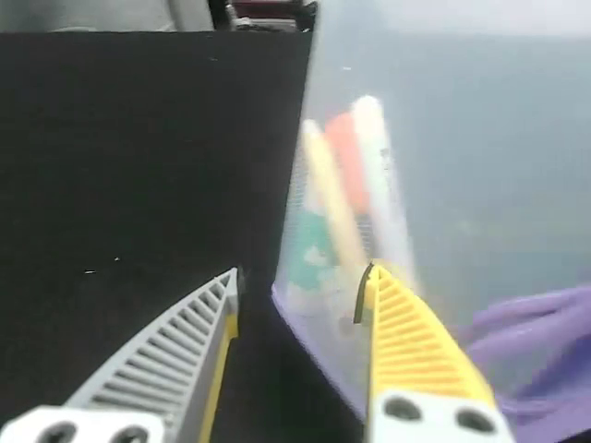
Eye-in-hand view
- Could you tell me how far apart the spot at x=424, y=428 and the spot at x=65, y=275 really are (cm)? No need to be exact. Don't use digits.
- twenty-three centimetres
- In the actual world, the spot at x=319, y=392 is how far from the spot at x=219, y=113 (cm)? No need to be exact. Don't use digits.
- twenty-three centimetres
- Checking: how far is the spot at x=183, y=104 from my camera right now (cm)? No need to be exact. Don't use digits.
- thirty-four centimetres
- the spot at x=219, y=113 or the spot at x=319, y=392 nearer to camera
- the spot at x=319, y=392
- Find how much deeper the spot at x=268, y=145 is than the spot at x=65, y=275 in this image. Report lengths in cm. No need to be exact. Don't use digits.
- nine centimetres
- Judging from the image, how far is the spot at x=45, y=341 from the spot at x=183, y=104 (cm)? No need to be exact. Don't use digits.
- twenty centimetres
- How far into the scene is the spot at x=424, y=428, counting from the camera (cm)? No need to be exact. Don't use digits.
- seven centimetres
